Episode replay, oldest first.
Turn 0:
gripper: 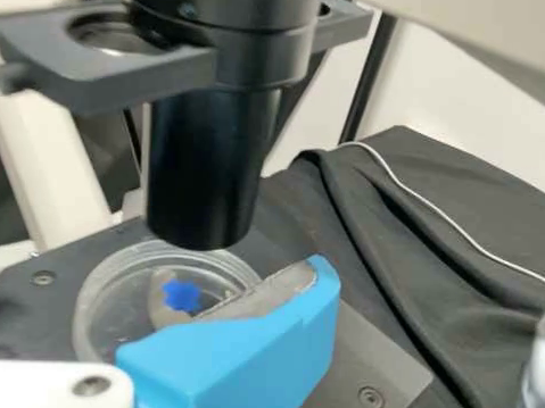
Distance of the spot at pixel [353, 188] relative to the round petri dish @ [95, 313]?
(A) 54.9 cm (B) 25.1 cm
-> A
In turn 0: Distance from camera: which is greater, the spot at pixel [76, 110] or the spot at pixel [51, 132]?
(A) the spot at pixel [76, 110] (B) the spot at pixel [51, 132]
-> B
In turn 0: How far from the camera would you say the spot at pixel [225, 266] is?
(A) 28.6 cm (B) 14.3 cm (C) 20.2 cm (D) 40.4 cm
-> A
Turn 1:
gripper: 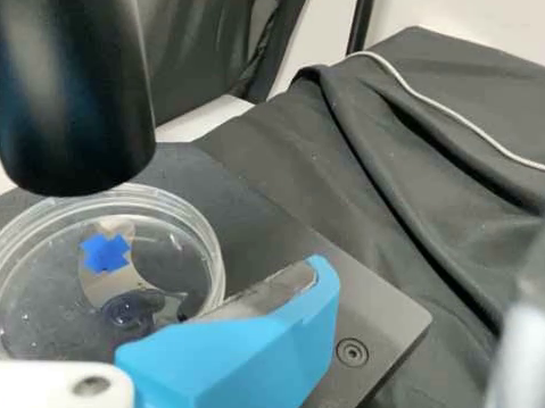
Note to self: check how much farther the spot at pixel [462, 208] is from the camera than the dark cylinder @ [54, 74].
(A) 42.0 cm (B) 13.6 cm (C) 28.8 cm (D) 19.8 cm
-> A
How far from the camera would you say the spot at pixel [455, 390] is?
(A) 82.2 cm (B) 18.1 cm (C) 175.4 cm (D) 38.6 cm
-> D
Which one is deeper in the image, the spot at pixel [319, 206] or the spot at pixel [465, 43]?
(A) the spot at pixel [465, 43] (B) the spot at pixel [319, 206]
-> A
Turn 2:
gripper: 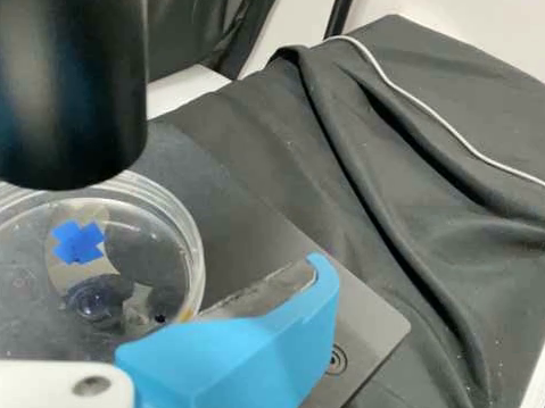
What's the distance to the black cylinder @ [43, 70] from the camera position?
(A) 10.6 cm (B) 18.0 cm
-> A
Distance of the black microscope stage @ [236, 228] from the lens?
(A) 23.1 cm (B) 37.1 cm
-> A
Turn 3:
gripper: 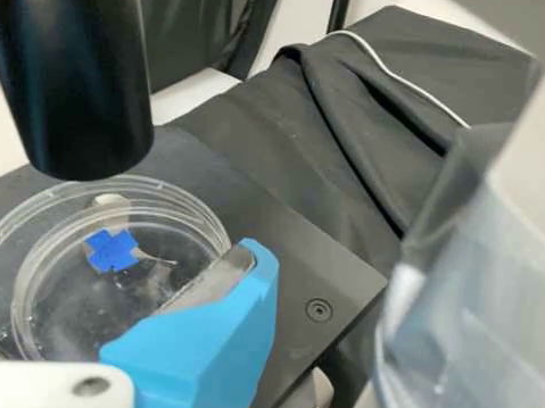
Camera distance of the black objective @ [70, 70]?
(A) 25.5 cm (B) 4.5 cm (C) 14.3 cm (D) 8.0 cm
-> C
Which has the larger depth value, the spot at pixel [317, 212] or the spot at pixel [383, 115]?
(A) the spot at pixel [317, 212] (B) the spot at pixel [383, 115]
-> B
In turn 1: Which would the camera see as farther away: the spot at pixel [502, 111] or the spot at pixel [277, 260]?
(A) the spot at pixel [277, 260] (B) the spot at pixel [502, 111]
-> B
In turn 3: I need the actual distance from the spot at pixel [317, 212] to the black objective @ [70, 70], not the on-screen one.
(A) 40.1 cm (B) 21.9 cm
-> A
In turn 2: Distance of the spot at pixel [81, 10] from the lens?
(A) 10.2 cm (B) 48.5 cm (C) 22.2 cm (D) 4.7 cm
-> A
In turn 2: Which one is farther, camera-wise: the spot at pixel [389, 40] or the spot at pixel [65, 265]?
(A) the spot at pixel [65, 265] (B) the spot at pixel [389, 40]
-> B
